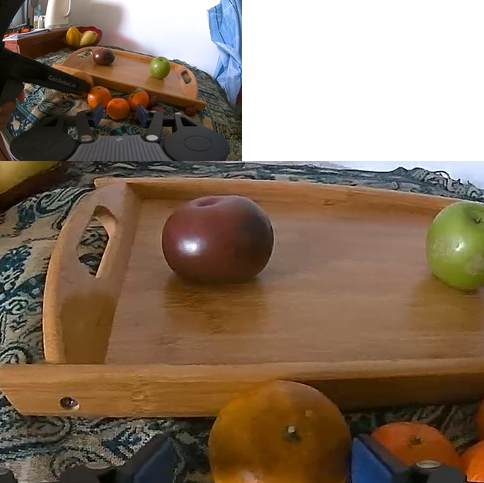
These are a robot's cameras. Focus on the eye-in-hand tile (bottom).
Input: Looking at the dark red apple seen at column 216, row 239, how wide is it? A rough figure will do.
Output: approx. 7 centimeters
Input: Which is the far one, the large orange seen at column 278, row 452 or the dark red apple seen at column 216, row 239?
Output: the dark red apple
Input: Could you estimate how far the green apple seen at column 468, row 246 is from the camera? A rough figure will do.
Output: approx. 28 centimeters
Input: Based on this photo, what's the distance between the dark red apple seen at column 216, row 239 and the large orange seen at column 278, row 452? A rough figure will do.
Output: approx. 14 centimeters
